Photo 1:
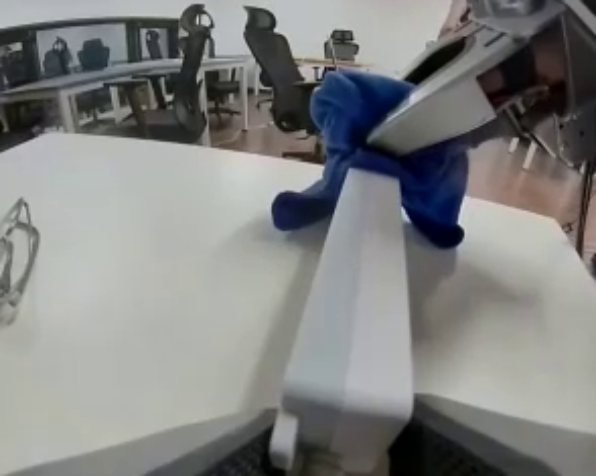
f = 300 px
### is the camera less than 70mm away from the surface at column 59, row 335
no

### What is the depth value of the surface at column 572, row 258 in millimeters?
The depth is 207mm.

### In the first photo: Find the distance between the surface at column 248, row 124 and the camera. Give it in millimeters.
It's about 3539mm away.

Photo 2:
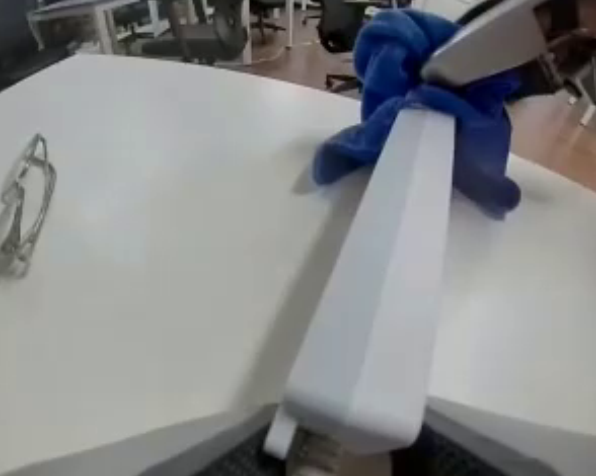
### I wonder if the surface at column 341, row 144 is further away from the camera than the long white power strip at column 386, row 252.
yes

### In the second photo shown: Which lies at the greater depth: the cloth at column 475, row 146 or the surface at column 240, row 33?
Looks like the surface at column 240, row 33.

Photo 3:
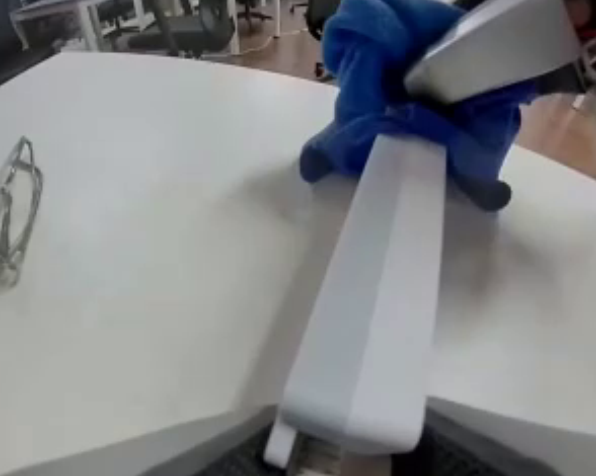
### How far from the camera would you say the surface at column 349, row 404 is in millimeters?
I'd say 73mm.

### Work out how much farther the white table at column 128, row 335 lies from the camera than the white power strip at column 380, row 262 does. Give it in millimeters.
24mm.

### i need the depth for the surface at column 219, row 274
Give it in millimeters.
It's about 147mm away.

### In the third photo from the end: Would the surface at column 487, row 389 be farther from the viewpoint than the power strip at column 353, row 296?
yes

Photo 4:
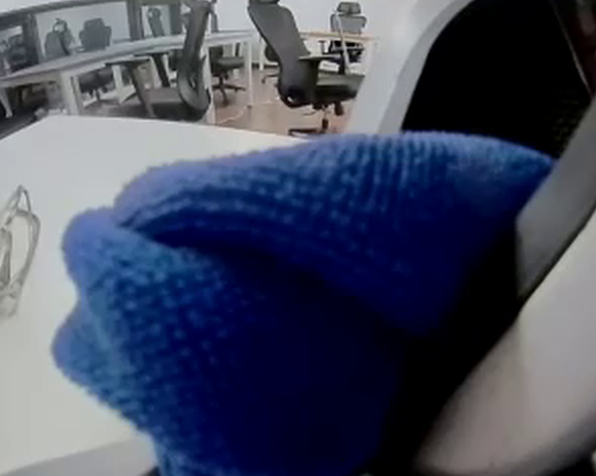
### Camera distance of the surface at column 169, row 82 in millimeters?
Roughly 2079mm.

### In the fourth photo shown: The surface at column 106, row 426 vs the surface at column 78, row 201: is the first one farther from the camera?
no

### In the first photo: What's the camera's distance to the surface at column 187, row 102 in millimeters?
The camera is 1735mm from the surface at column 187, row 102.

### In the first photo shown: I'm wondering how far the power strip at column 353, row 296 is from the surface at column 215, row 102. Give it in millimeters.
Approximately 3899mm.

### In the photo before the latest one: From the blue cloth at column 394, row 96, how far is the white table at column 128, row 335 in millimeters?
Straight line: 161mm.

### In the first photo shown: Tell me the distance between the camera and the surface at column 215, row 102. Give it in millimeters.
About 3484mm from the camera.

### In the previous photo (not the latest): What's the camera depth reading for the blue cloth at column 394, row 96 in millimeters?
About 129mm.

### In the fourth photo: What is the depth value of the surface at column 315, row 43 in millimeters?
Approximately 3671mm.

